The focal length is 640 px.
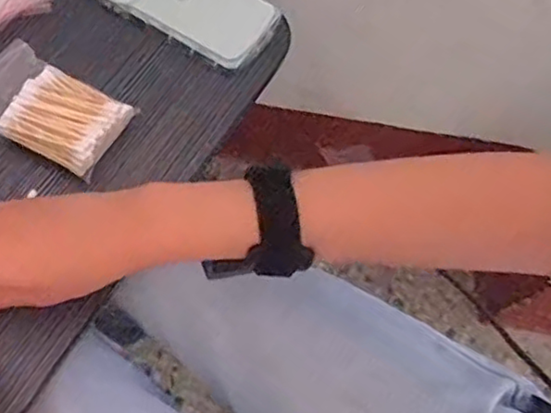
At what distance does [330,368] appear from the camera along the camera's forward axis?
44.3cm

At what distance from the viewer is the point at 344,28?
763 mm

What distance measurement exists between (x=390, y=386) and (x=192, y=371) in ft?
0.420

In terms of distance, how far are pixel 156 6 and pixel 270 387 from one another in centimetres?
29.2

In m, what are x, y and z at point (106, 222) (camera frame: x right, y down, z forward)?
(-0.091, 0.009, 0.338)

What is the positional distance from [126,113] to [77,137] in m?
0.041

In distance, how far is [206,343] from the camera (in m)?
0.440

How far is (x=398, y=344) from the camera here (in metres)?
0.474

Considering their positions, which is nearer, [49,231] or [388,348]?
[49,231]

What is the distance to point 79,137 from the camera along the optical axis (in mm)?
409

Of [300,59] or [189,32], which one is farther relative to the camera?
[300,59]

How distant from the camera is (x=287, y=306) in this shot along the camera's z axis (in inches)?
17.35

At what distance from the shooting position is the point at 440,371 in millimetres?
471

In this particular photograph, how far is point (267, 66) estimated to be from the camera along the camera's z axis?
0.502m

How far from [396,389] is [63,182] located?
25.4 cm

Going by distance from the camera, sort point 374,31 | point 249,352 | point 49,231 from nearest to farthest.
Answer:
point 49,231 < point 249,352 < point 374,31

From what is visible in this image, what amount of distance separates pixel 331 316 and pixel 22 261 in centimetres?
21.4

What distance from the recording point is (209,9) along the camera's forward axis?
0.496 metres

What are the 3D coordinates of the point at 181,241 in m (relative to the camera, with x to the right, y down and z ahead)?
(-0.051, 0.019, 0.344)

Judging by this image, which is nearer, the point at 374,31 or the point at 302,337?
the point at 302,337

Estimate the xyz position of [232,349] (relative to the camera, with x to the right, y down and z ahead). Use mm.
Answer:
(-31, 95, 442)

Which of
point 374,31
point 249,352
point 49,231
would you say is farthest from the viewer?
point 374,31
